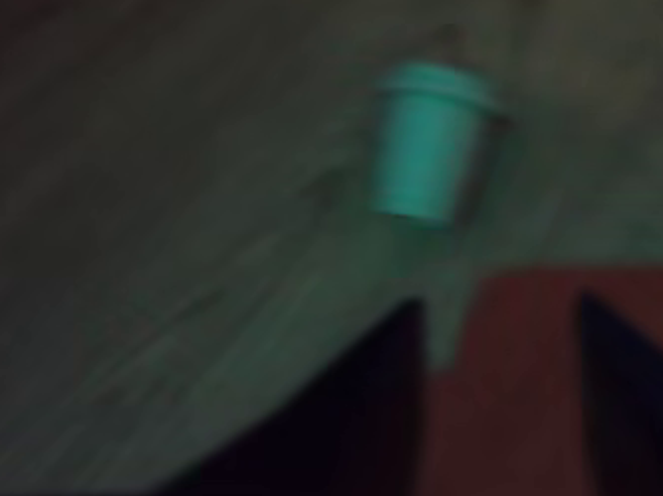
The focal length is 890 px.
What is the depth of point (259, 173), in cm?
30.0
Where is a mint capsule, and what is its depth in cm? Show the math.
Location: (429, 141)
Endpoints: (413, 217), (448, 66)
Size in pixels = √((448 − 413)² + (217 − 66)²) = 155 px
True size ≈ 4.5 cm
Depth = focal length × true size ÷ size in pixels = 890 × 4.5 ÷ 155 = 25.8 cm
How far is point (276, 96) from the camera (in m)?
0.312
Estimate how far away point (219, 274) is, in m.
0.287
